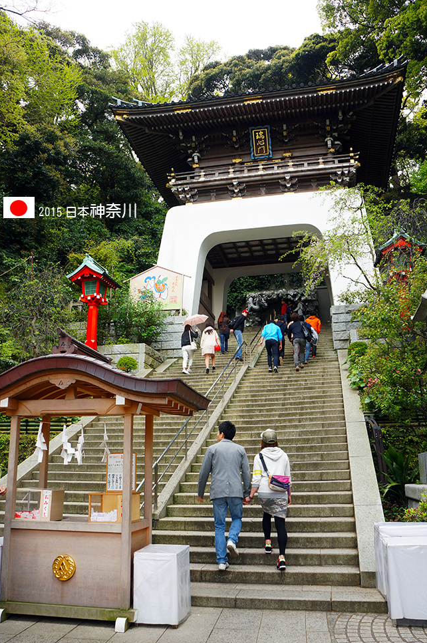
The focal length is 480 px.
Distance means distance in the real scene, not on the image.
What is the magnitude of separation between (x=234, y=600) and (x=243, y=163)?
16608 mm

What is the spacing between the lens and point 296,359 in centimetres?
1196

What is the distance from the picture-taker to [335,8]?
97.8ft

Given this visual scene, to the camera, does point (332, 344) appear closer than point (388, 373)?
No

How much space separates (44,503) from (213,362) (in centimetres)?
824

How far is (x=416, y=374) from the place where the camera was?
26.8 feet

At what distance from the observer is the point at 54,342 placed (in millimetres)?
13482

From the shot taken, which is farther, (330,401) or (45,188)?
(45,188)

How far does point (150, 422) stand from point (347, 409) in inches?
179

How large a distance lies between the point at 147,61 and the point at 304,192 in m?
25.5

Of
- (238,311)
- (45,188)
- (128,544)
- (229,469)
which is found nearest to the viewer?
(128,544)

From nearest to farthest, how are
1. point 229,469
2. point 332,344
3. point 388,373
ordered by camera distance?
point 229,469 → point 388,373 → point 332,344

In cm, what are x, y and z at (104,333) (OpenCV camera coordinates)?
(-348, 38, 1518)

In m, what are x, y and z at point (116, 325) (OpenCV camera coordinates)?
(-3.07, 0.13, 15.14)

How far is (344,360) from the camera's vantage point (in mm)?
12154

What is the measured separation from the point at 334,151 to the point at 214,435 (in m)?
13.4

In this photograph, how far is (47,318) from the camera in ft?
45.7

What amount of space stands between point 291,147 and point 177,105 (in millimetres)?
4675

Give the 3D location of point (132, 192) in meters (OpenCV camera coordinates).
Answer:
(-4.96, -7.84, 29.12)

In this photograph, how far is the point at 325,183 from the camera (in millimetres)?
17922

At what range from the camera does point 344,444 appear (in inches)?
309

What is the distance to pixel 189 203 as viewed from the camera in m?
18.8
